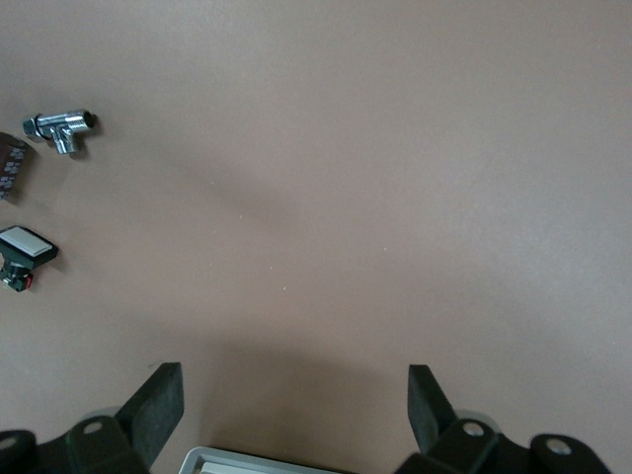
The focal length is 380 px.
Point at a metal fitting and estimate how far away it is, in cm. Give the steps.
Pixel: (60, 127)
Endpoints: (30, 136), (88, 130)
Span in pixels = sqrt((88 - 30)^2 + (136 - 130)^2) = 58 px
Actual span ≈ 5.3 cm
Distance from the camera = focal length * actual span / span in pixels = 380 * 5.3 / 58 = 34.7 cm
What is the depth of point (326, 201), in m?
0.372
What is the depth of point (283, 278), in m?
0.393
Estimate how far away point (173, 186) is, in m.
0.377
